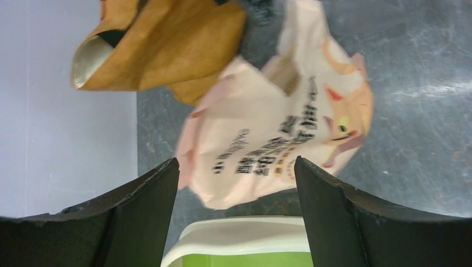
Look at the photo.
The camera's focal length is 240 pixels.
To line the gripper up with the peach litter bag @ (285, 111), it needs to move 46 mm to the right.
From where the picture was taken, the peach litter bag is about 231 mm away.
